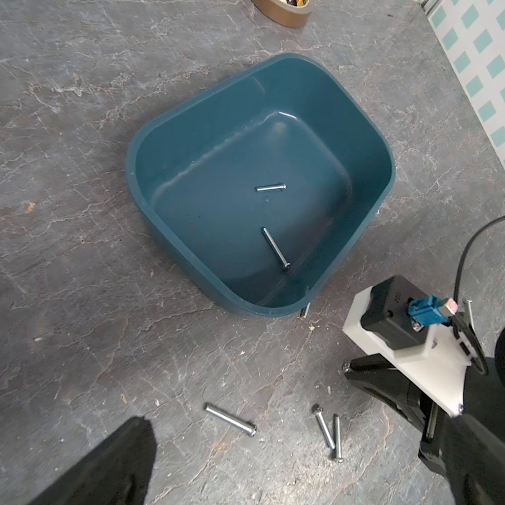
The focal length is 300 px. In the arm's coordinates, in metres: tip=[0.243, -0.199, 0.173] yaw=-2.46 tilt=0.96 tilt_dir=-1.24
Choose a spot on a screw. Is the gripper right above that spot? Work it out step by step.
Screw: pixel (318, 410)
Spot straight below the gripper: (201, 417)
Error right in the image ≈ 0.098 m
Error up in the image ≈ 0.003 m
Image right, in the arm's axes = (cos(yaw), sin(yaw)) = (cos(-2.46), sin(-2.46)) = (-0.777, -0.630)
Image up, in the arm's axes = (-sin(yaw), cos(yaw)) = (0.630, -0.777)
Move = error right * image right + error up * image up = 0.098 * (-0.777, -0.630) + 0.003 * (0.630, -0.777) = (-0.074, -0.064) m
Target = tip + move = (0.243, -0.199) + (-0.074, -0.064) = (0.169, -0.263) m
Length of the move = sqrt((-0.074)^2 + (-0.064)^2) = 0.098 m
Lined up (within 0.02 m)? 0.098 >= 0.02, so no
